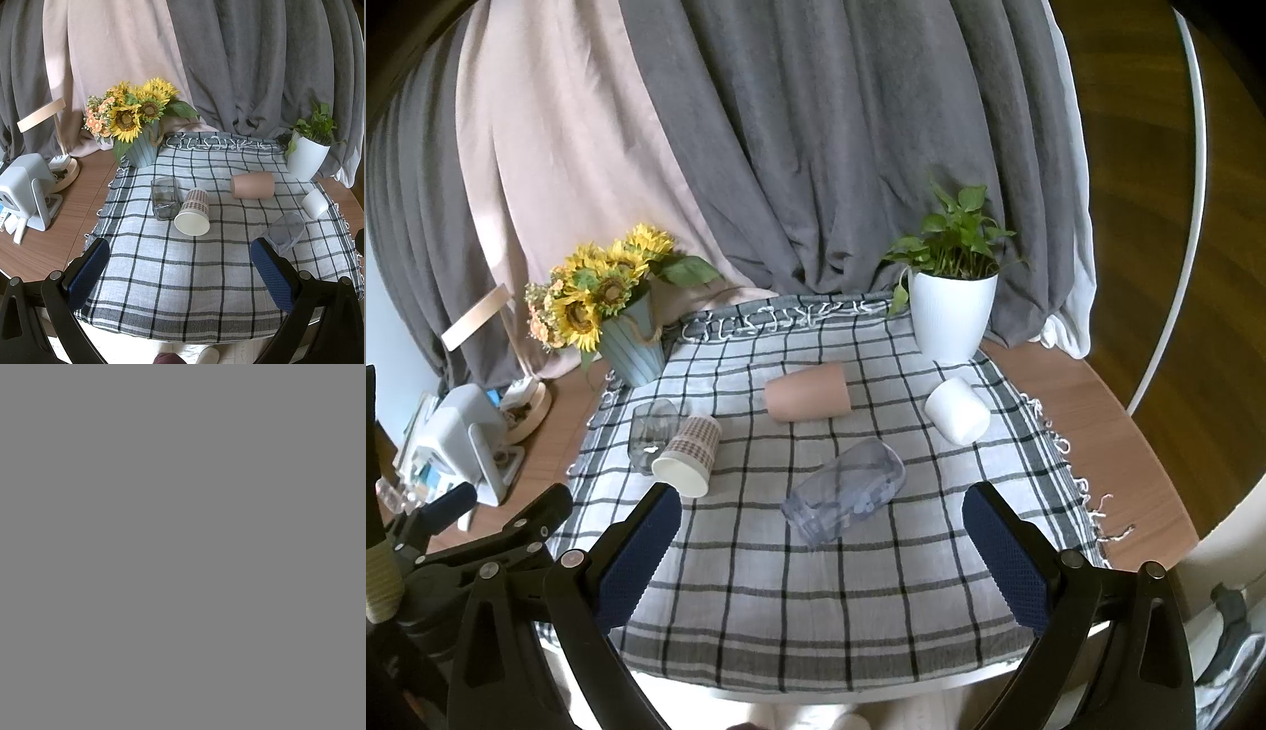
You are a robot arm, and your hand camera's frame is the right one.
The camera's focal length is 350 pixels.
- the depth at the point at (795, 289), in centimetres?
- The camera is 64.8 cm from the point at (795, 289).
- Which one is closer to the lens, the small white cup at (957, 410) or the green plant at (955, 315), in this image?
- The small white cup, by the look of it.
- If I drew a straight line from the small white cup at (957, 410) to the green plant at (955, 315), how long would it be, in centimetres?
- I get 15.3 cm.
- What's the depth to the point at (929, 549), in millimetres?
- Looks like 310 mm.
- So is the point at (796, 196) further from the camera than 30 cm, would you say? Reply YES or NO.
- YES.
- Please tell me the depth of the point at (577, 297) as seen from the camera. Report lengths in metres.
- I'd estimate 0.379 m.
